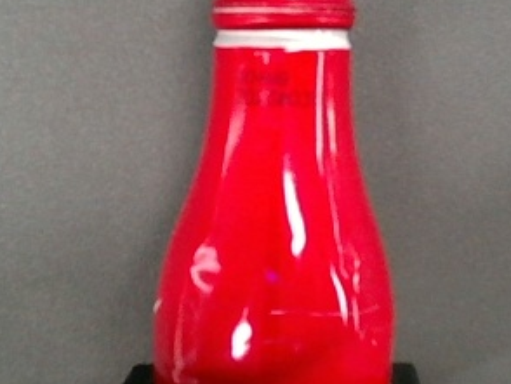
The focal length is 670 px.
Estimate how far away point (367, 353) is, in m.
0.122
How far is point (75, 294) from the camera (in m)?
0.163
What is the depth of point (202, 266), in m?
0.119
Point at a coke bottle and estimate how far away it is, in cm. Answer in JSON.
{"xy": [273, 306], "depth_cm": 11.5}
